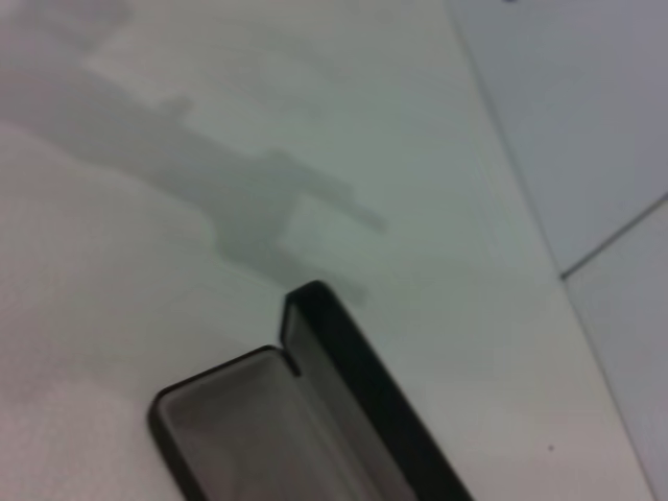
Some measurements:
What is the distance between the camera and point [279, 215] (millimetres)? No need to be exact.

360 millimetres.

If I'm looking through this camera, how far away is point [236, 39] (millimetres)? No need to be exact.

440 millimetres.

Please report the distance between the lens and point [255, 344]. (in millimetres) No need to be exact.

303 millimetres.

